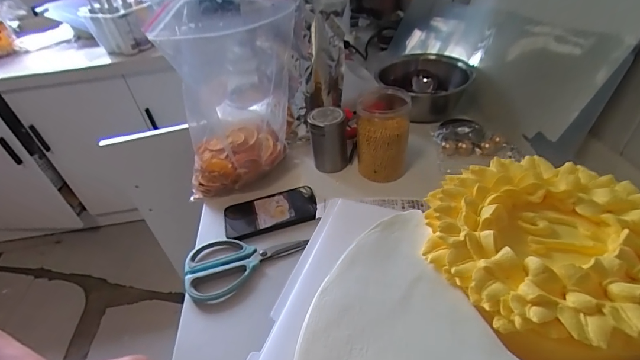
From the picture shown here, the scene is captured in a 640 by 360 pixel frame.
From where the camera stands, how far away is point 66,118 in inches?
51.29

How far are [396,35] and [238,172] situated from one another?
0.703 metres

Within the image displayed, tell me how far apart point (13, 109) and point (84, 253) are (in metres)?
0.767

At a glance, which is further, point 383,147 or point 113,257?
point 113,257

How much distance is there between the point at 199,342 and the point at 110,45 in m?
1.200

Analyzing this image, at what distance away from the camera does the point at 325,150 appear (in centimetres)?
58.1

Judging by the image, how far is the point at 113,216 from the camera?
5.377 feet

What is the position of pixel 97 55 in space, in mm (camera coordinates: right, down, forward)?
(-926, -515, 1409)

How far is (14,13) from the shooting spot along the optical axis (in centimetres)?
151.2

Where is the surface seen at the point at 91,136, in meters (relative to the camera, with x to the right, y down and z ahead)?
(-0.917, -0.174, 1.359)

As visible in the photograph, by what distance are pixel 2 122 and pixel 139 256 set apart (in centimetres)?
80.7

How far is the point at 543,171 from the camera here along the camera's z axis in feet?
0.730

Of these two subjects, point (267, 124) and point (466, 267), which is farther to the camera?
point (267, 124)

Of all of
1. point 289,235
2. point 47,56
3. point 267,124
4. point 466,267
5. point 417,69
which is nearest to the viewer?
point 466,267

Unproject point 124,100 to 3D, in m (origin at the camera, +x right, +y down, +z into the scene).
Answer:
(-0.735, -0.297, 1.274)

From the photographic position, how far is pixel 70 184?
1507mm

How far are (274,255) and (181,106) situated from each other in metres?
0.959

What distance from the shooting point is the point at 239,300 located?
0.438 metres

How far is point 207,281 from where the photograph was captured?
17.82 inches

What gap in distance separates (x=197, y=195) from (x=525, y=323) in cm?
54.1

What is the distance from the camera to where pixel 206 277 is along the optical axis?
458mm

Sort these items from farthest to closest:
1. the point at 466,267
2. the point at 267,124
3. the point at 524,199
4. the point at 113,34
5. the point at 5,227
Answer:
1. the point at 5,227
2. the point at 113,34
3. the point at 267,124
4. the point at 524,199
5. the point at 466,267
